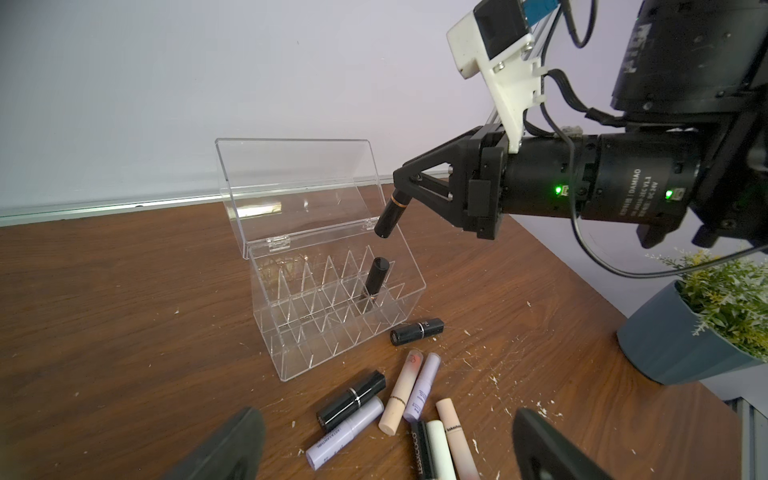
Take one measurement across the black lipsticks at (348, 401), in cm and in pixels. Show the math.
Actual size: about 7.7 cm
Opposite edges: (320, 424), (383, 374)
Apparent size = sqrt((383 - 320)^2 + (424 - 374)^2) = 80 px
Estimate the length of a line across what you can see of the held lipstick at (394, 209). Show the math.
Actual size: about 5.5 cm
Opposite edges: (378, 236), (404, 193)
Apparent size = sqrt((404 - 378)^2 + (236 - 193)^2) = 50 px
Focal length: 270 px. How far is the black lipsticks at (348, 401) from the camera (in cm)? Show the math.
Distance from the camera = focal length * actual size / apparent size = 270 * 7.7 / 80 = 26.0 cm
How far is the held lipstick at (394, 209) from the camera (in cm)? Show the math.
Distance from the camera = focal length * actual size / apparent size = 270 * 5.5 / 50 = 29.7 cm
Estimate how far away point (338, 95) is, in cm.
45.8
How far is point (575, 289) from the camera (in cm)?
56.4
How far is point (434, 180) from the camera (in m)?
0.254
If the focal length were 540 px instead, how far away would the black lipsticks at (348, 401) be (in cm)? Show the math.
Distance from the camera = focal length * actual size / apparent size = 540 * 7.7 / 80 = 52.0 cm
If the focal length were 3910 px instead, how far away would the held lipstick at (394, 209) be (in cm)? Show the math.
Distance from the camera = focal length * actual size / apparent size = 3910 * 5.5 / 50 = 430.1 cm
